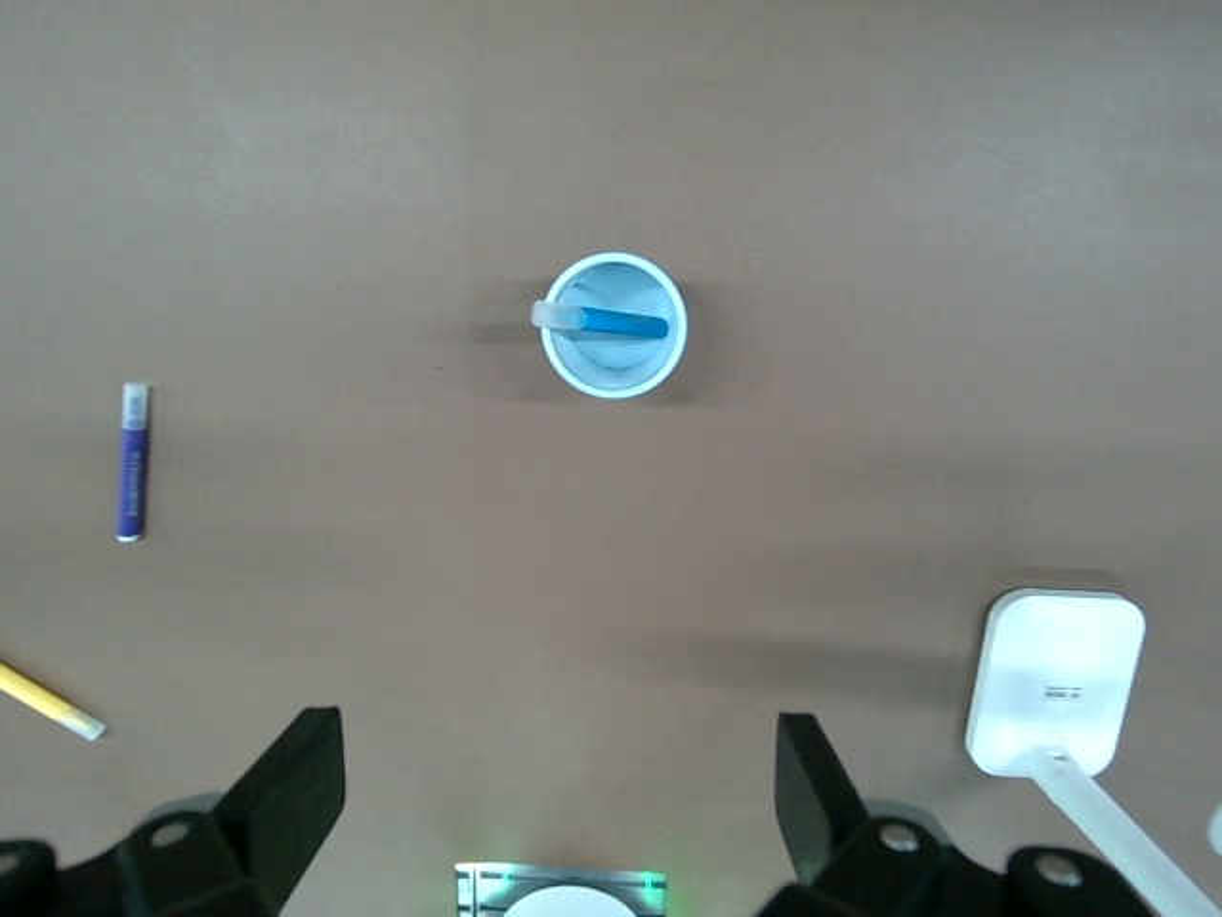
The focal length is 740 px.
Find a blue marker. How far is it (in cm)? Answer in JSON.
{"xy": [134, 447], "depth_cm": 58.3}
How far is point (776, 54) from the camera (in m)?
0.50
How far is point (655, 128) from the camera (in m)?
0.52
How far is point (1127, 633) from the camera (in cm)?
58.7
